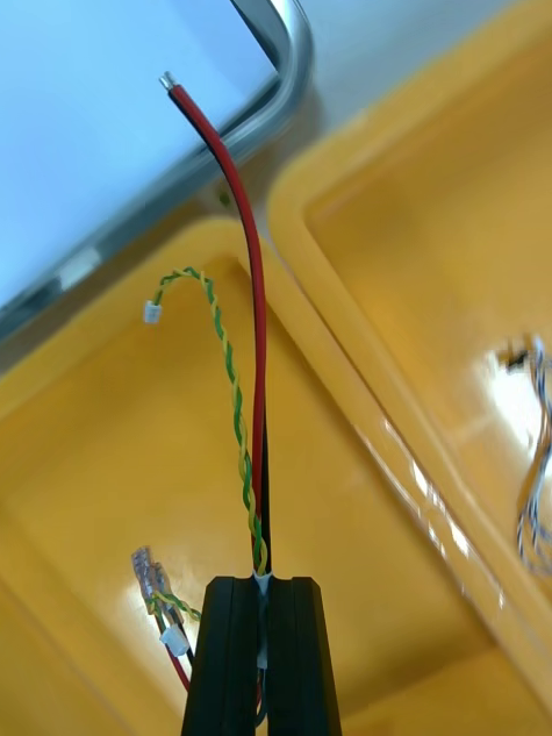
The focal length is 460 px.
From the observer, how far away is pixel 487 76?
0.20m

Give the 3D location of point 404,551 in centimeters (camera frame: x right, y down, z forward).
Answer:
(8.3, 11.8, 29.6)

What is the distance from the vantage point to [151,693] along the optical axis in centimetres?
32.8

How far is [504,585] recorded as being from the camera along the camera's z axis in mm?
230

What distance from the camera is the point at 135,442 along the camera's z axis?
0.944 feet

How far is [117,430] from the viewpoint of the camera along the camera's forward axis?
0.29 metres

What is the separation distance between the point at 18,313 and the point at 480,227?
0.26 meters

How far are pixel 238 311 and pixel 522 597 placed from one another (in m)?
0.21

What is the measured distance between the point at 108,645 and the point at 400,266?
0.32 m

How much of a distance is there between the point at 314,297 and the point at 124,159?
140 millimetres

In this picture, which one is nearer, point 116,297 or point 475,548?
point 116,297

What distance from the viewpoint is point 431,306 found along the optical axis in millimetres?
262

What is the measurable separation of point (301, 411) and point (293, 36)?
19.2 cm

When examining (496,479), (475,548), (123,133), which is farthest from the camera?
(496,479)

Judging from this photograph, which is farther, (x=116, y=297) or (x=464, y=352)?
(x=464, y=352)

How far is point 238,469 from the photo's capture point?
11.32 inches

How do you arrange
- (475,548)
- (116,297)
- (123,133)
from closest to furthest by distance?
(116,297) → (475,548) → (123,133)

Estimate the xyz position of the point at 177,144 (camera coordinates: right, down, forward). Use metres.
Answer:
(-0.054, -0.122, 0.249)

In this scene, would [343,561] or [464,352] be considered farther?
[343,561]

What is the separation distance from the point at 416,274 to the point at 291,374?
91 mm

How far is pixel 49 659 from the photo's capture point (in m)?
0.32

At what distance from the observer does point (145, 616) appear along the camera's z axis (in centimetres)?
31.4

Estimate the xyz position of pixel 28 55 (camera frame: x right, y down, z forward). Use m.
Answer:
(-0.134, -0.169, 0.242)
